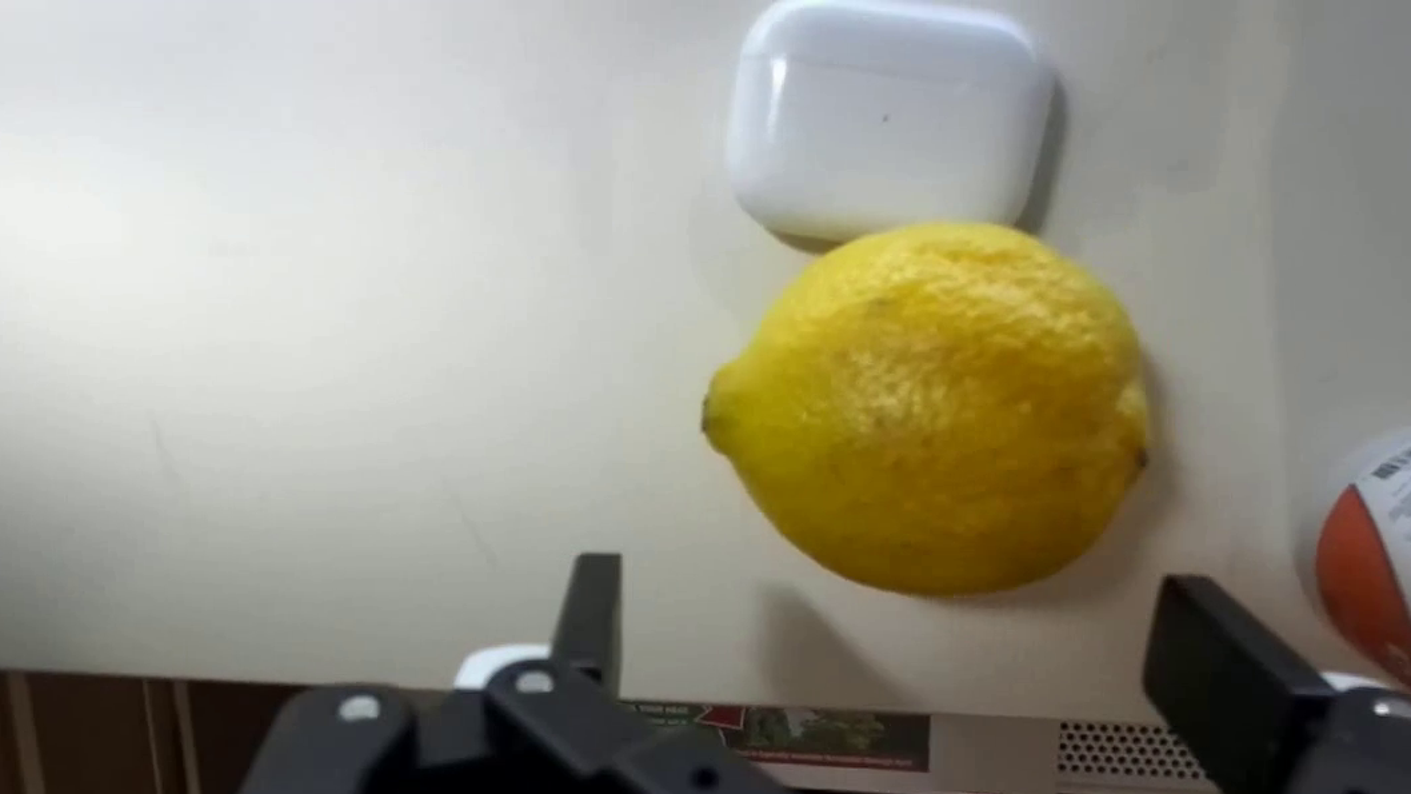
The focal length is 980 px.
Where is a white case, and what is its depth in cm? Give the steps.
Location: (886, 128)
Endpoints: (728, 122), (1052, 122)
Size in pixels = 1052 - 728 = 324 px
True size ≈ 6.2 cm
Depth = focal length * true size / size in pixels = 980 * 6.2 / 324 = 18.8 cm
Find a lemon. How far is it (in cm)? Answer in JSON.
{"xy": [931, 415], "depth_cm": 15.3}
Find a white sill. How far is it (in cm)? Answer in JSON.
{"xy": [266, 441], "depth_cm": 23.2}
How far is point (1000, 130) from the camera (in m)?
0.184
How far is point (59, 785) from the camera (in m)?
0.666
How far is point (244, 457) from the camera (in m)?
0.233
